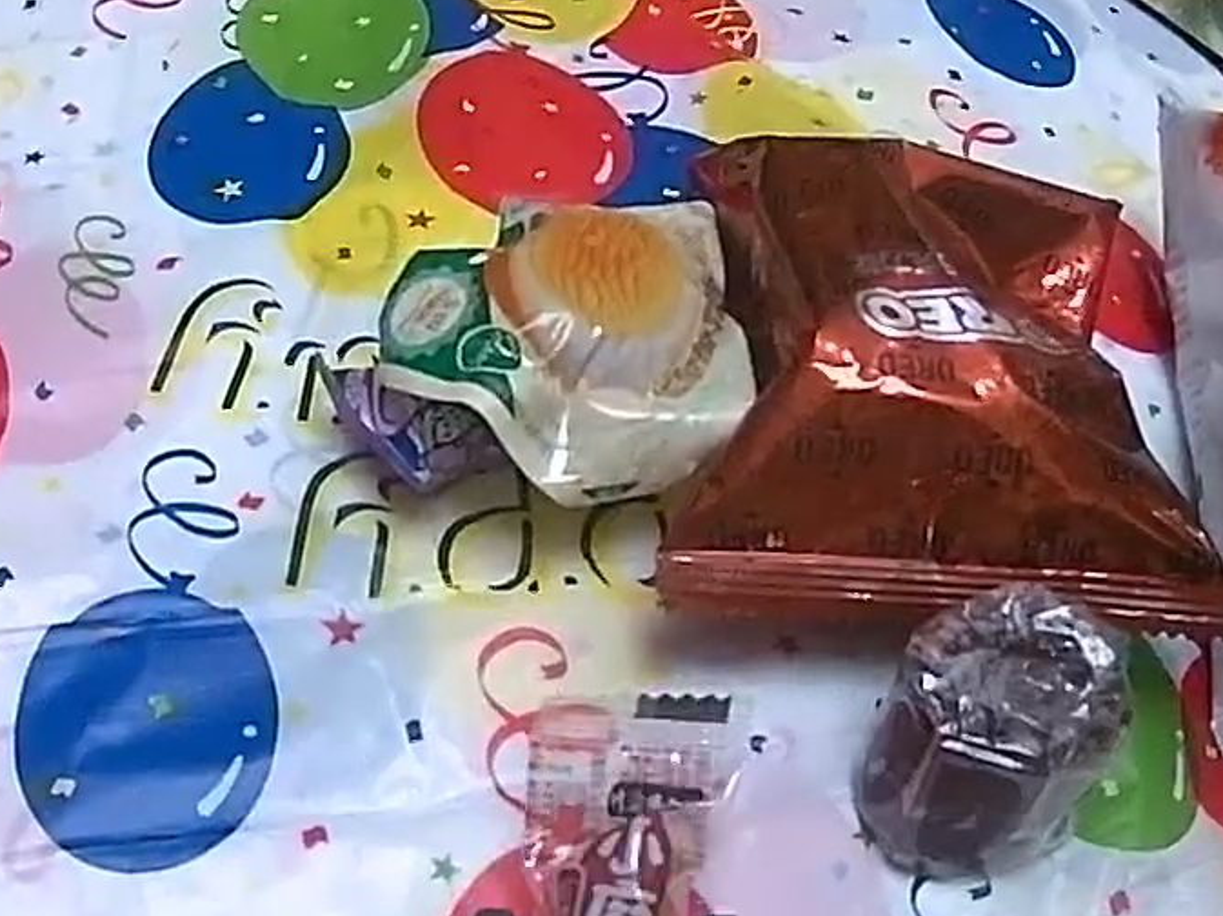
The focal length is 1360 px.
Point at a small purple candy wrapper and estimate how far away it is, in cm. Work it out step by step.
Position in the image: (435, 444)
Edges: (353, 367), (468, 476)
Size in the image = sqrt((468 - 353)^2 + (476 - 367)^2) = 158 px
Actual size ≈ 2.4 cm
Distance from the camera = focal length * actual size / size in the image = 1360 * 2.4 / 158 = 20.7 cm
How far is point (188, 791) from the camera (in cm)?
17.7
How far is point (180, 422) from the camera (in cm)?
20.9
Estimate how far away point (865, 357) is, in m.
0.185
